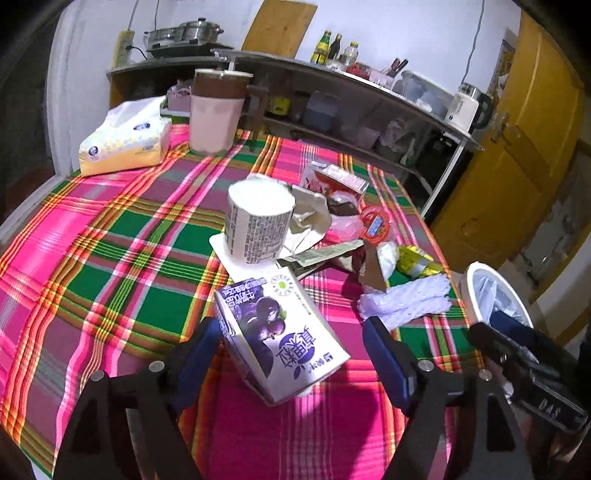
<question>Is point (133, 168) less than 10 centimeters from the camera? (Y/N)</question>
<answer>N</answer>
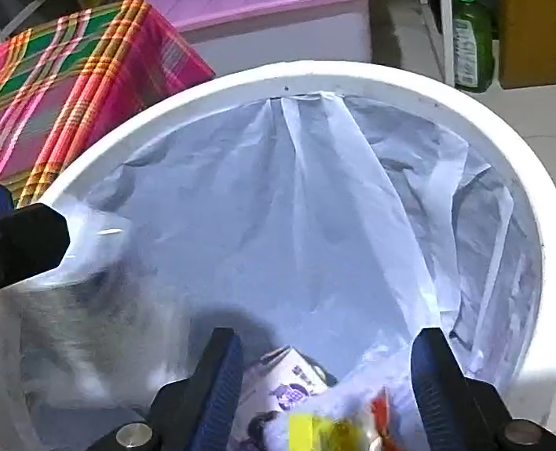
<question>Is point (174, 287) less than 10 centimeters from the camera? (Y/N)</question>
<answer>N</answer>
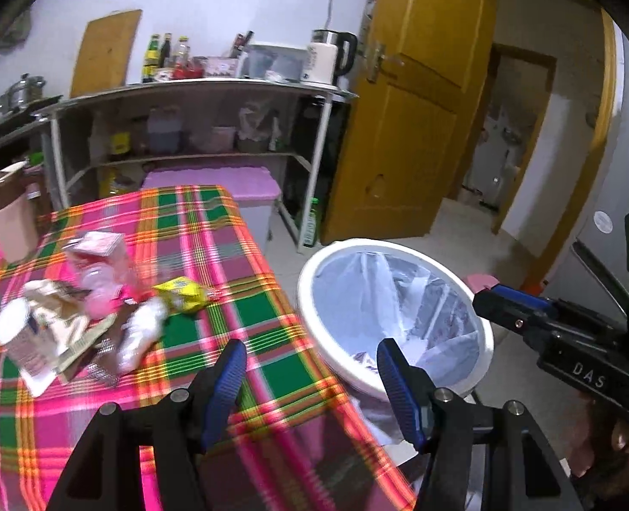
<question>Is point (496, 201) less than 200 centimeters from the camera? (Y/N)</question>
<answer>N</answer>
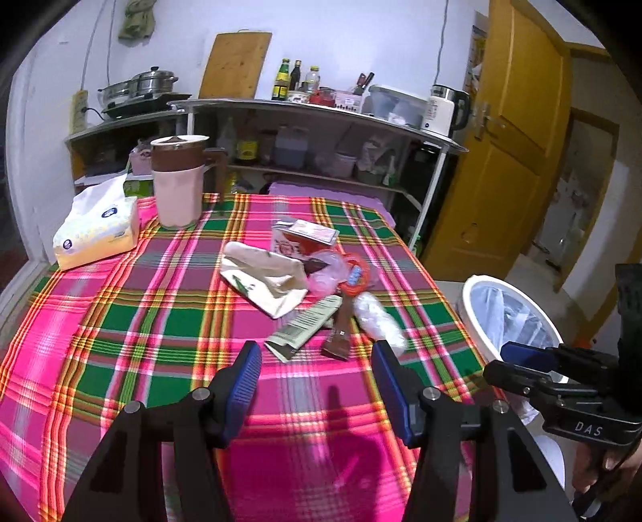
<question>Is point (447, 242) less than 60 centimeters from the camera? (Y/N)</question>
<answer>N</answer>
